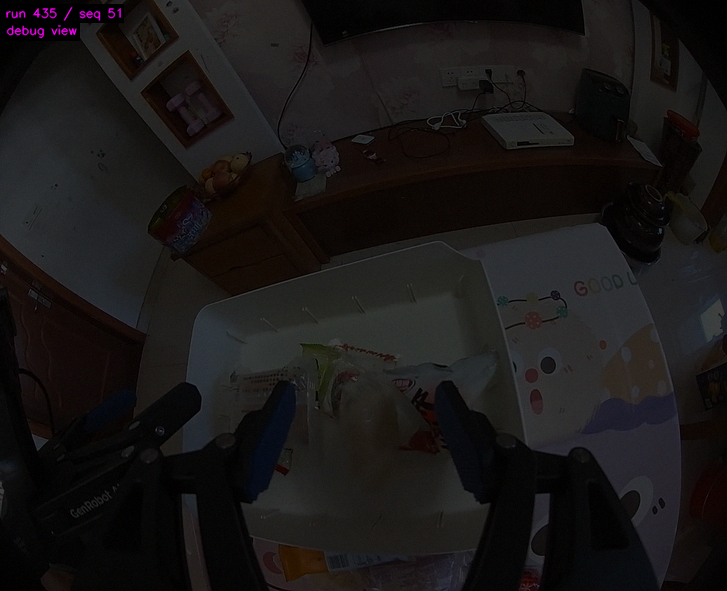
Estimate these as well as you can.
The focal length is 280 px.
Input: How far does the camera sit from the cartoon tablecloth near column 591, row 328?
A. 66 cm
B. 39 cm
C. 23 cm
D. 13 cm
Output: C
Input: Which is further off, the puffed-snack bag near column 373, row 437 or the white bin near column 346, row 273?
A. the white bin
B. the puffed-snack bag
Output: A
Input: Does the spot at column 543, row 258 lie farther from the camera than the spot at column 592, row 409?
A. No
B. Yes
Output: B
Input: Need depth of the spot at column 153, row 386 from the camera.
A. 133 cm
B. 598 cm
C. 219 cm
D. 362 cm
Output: A
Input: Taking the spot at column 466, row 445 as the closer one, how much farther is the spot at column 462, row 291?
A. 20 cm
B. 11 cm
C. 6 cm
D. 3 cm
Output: A
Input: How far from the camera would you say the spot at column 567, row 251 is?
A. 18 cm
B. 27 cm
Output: B
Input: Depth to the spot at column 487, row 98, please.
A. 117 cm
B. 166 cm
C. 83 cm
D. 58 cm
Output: C
